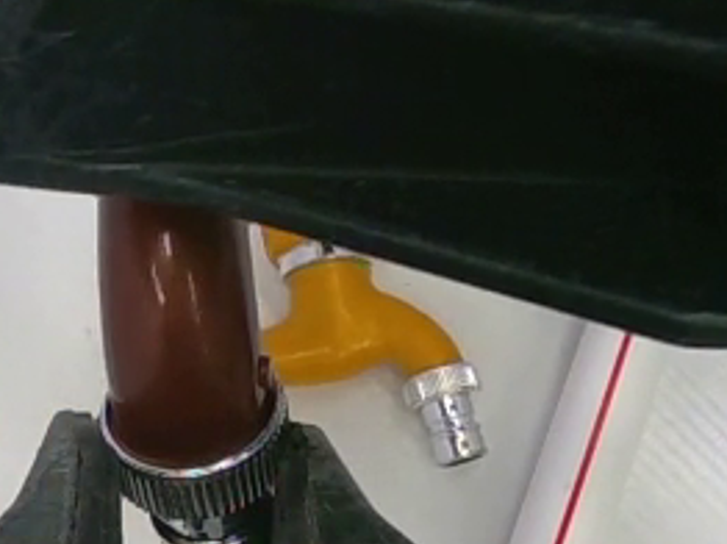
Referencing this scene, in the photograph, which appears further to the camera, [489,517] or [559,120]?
[489,517]

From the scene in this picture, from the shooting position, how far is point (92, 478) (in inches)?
4.58

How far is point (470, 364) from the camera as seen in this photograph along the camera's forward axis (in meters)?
0.340

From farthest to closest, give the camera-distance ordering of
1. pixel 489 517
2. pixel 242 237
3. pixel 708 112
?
1. pixel 489 517
2. pixel 242 237
3. pixel 708 112

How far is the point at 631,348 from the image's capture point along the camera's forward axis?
32.9cm

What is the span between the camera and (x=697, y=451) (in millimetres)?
336

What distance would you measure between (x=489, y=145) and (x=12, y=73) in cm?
4.4

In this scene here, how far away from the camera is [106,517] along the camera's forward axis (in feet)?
0.367

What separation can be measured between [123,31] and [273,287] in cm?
27.9

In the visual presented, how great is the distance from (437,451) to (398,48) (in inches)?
10.09

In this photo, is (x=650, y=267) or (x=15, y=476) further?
(x=15, y=476)

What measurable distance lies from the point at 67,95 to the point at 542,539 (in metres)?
0.243

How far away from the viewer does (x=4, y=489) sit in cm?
35.3

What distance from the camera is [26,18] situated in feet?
0.311

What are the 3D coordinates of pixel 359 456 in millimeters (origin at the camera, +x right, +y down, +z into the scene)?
(-2, 59, 346)

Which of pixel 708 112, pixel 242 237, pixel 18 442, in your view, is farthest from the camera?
pixel 18 442

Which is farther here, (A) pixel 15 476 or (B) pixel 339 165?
(A) pixel 15 476

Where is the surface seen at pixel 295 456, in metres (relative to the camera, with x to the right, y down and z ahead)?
(-0.008, 0.022, 0.126)

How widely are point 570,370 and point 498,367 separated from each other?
22 millimetres

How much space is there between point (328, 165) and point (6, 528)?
0.149ft

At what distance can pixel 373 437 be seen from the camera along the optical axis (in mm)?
348

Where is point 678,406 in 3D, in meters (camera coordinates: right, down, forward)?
(0.094, 0.041, 0.342)

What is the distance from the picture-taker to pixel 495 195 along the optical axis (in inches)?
3.83
